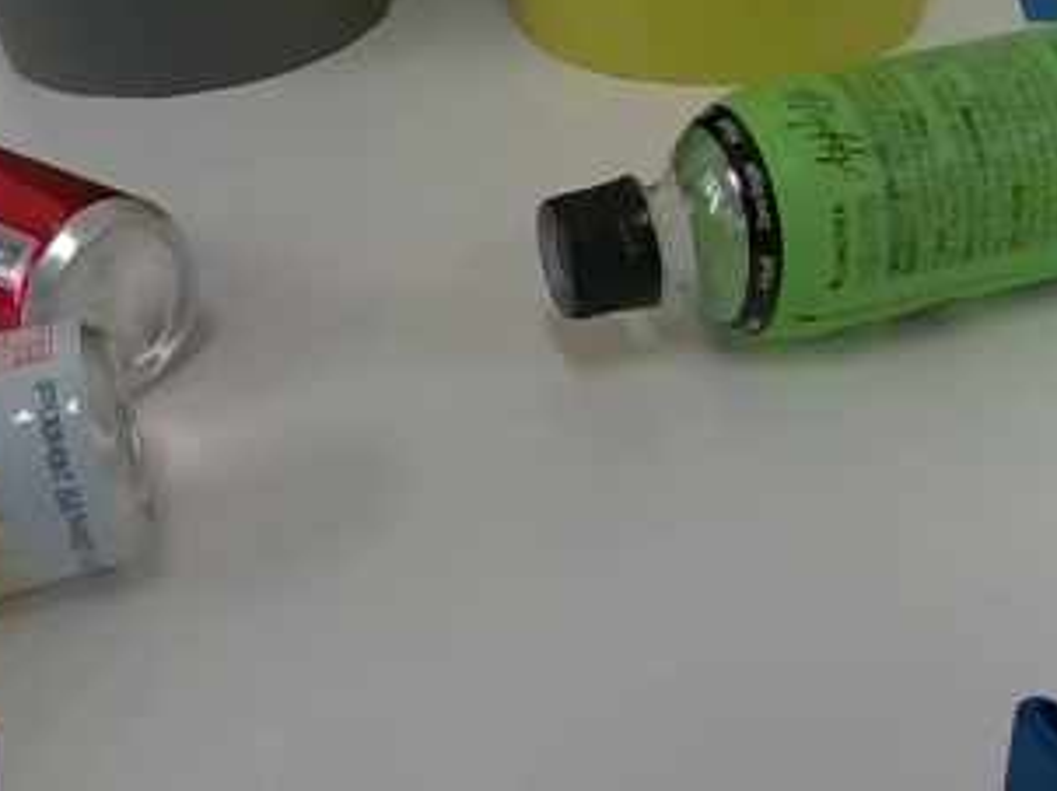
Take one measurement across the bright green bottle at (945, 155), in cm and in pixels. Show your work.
True size ≈ 6.3 cm
Endpoints: (921, 49), (979, 302)
Size in pixels = √((979 - 921)² + (302 - 49)²) = 260 px
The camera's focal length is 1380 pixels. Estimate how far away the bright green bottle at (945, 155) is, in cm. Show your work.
Depth = focal length × true size / size in pixels = 1380 × 6.3 / 260 = 33.4 cm
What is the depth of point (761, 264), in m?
0.31
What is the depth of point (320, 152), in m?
0.46
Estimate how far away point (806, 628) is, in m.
0.27
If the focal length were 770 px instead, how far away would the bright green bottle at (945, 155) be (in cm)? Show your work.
Depth = focal length × true size / size in pixels = 770 × 6.3 / 260 = 18.7 cm
